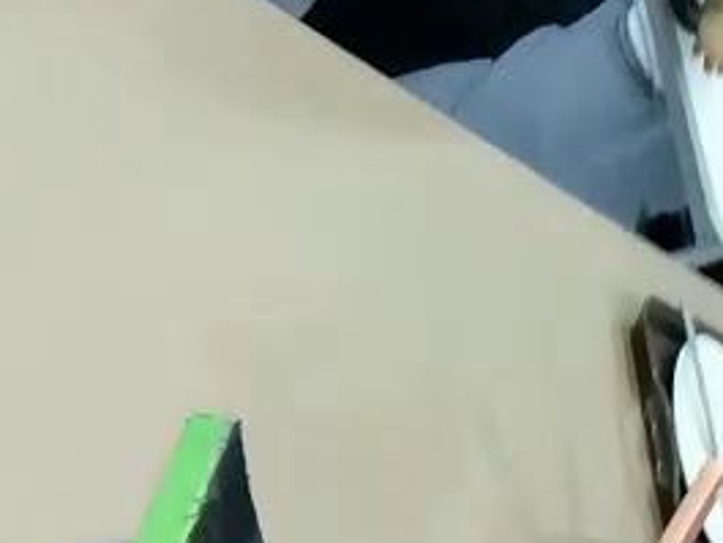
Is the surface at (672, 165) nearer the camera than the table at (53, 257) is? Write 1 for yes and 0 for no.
0

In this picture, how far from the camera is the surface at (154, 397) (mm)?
about 466 mm

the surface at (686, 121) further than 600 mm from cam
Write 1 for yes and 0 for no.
1

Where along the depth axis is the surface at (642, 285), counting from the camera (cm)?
about 95.5 cm

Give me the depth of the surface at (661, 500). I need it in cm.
about 82.9 cm

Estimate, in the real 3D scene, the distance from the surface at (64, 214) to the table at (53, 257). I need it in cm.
about 2.5 cm

